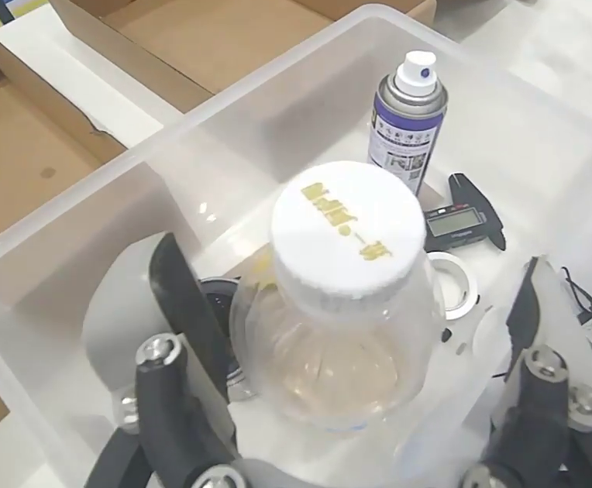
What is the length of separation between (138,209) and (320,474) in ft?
0.572

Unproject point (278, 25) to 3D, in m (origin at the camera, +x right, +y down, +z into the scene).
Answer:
(-0.020, -0.241, 0.411)

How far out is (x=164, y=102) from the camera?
35.9cm

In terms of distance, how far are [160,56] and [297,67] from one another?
0.226 meters

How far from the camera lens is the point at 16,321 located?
17.6 centimetres

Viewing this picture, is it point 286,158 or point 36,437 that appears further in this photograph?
point 286,158

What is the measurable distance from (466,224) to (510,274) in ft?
0.158

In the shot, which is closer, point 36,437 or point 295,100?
point 36,437

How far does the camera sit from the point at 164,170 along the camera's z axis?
206mm

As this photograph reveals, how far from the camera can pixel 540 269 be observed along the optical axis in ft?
0.342

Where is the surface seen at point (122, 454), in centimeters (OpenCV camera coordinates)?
(-3.8, 4.6, 8.5)

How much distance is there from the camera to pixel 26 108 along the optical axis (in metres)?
0.366

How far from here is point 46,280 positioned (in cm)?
18.4

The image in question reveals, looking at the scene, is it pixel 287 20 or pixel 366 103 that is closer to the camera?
pixel 366 103

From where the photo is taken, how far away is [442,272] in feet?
0.835

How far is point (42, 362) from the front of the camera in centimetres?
17.1

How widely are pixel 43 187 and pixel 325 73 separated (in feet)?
0.788

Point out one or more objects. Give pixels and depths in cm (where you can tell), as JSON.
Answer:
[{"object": "white nozzle", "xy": [414, 77], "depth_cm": 19.6}, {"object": "white ring", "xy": [457, 272]}, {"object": "black digital caliper", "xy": [463, 219], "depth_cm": 26.0}, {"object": "white ribbed cap", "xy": [345, 238]}]
